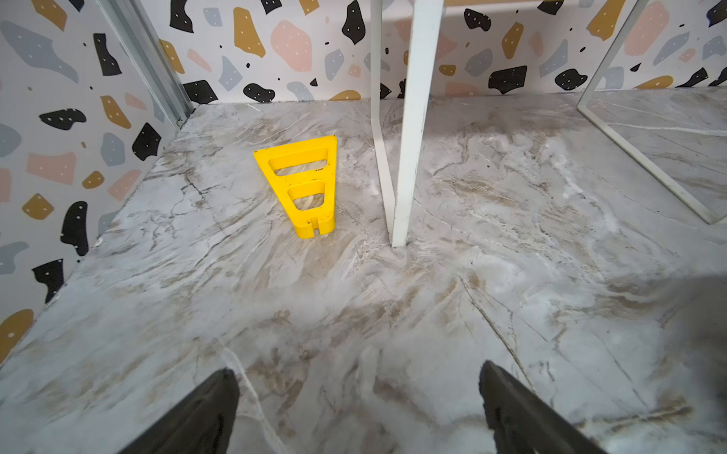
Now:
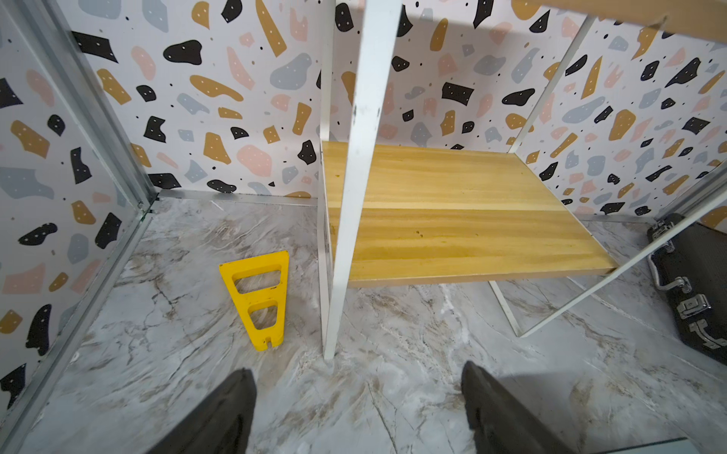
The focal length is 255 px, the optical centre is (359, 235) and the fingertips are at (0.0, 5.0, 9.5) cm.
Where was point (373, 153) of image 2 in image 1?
out of view
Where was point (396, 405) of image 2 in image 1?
[510, 307]
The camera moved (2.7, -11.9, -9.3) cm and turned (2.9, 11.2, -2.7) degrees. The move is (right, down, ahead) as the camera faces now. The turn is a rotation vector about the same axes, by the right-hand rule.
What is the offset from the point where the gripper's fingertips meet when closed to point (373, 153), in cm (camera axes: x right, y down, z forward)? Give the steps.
Same point in image 1: out of view, so can't triangulate
Estimated depth: about 11.5 cm
Right of the camera: about 0.6 cm
Down from the camera: about -3.5 cm
From the fingertips = (right, down, depth) - fingertips = (0.6, -3.5, 11.5) - (0.0, 5.0, 9.5) = (0.6, -8.5, 2.0) cm
Is that point where the fingertips would close? no
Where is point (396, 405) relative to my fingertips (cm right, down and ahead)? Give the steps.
Same point in image 1: (510, 307)
Lens distortion: small, but non-square pixels can throw off triangulation
Estimated depth: about 29.1 cm
Right of the camera: about 4.2 cm
Down from the camera: about 18.1 cm
From the fingertips = (right, down, depth) - fingertips = (4.2, 18.1, 29.1) - (0.0, 5.0, 9.5) = (4.2, 13.1, 19.6) cm
Is that point where the fingertips would close? no
